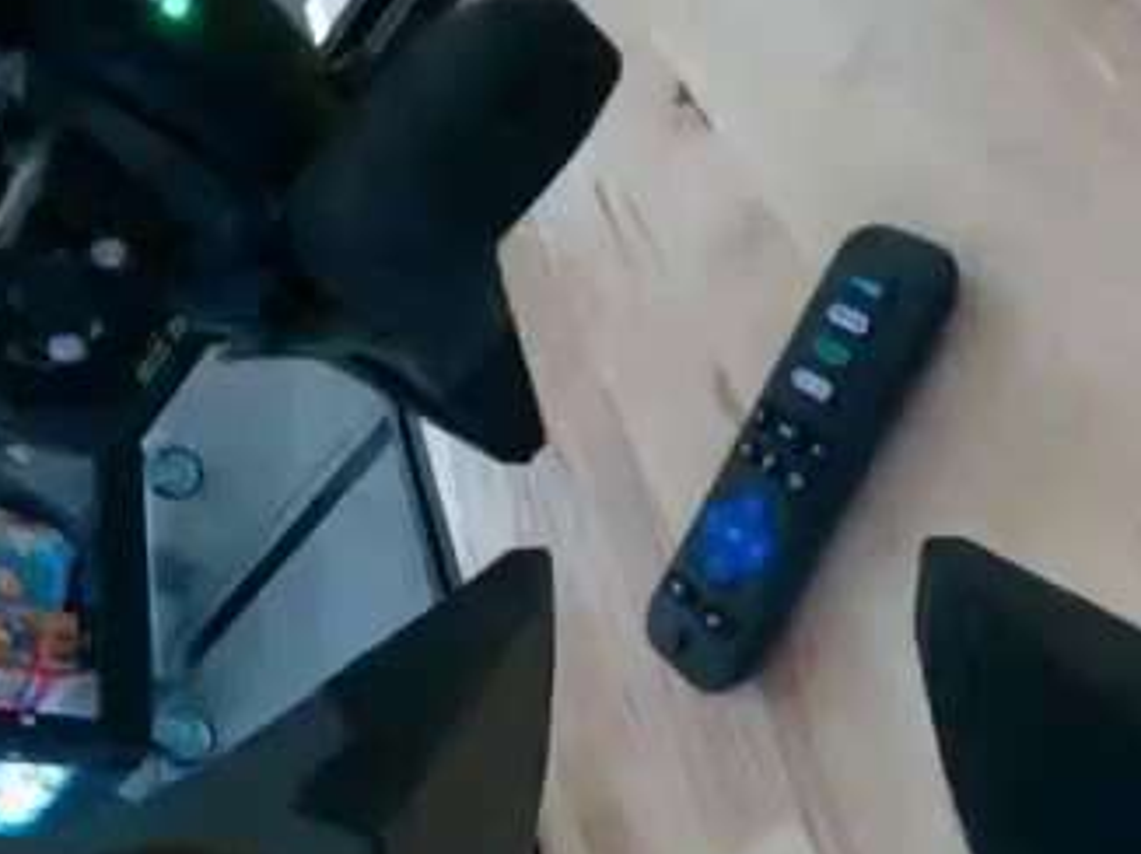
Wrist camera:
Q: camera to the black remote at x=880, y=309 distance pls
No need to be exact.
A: The camera is 31 centimeters from the black remote at x=880, y=309.
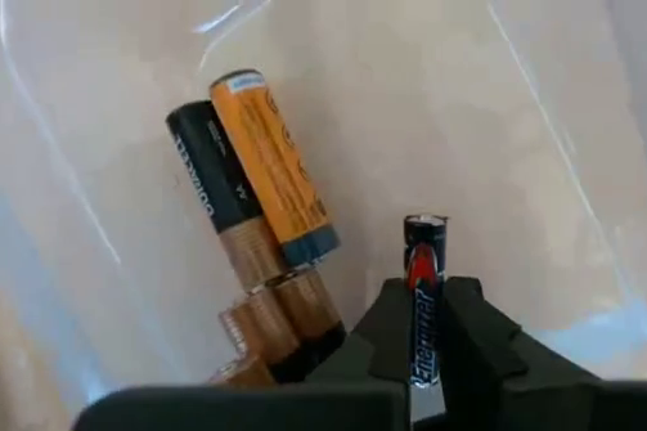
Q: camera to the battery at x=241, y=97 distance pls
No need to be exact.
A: The camera is 10 centimeters from the battery at x=241, y=97.
